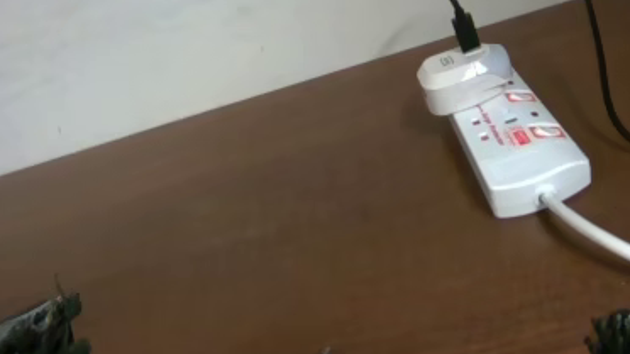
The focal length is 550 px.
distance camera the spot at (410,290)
The camera is 13.1 inches from the spot at (410,290).
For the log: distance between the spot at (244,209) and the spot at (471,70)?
The distance is about 8.5 inches.
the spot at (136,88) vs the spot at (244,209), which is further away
Probably the spot at (136,88).
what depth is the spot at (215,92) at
It's roughly 25.5 inches from the lens.
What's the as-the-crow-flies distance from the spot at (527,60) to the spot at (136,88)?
The distance is about 17.0 inches.
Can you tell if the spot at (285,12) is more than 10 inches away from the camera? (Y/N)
Y
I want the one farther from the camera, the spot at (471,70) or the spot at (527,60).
It's the spot at (527,60).
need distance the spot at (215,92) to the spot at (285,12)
5.0 inches or so.
